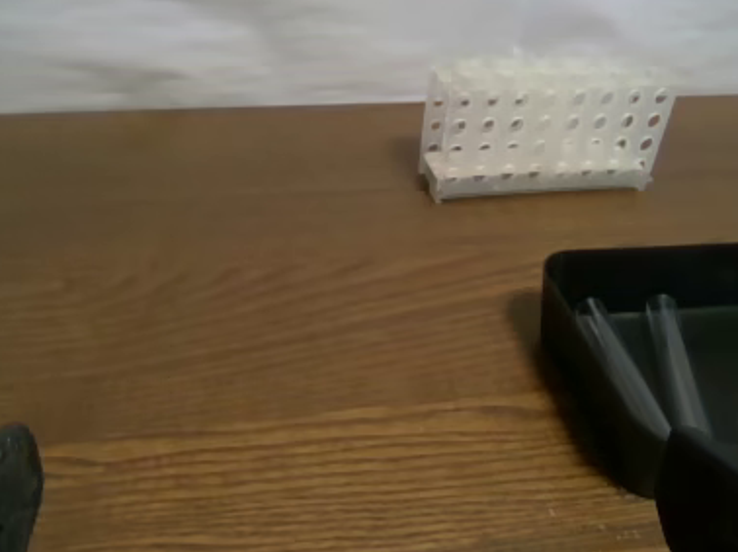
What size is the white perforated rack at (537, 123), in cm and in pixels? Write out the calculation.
True size: about 18.5 cm
Opposite edges: (423, 131), (666, 121)
Size in pixels = sqrt((666 - 423)^2 + (131 - 121)^2) = 243 px
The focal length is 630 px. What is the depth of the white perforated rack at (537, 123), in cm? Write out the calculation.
Depth = focal length * true size / size in pixels = 630 * 18.5 / 243 = 48.0 cm
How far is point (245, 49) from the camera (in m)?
0.587
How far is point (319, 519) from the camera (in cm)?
26.0
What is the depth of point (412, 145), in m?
0.560
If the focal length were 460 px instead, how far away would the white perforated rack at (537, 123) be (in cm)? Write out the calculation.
Depth = focal length * true size / size in pixels = 460 * 18.5 / 243 = 35.0 cm
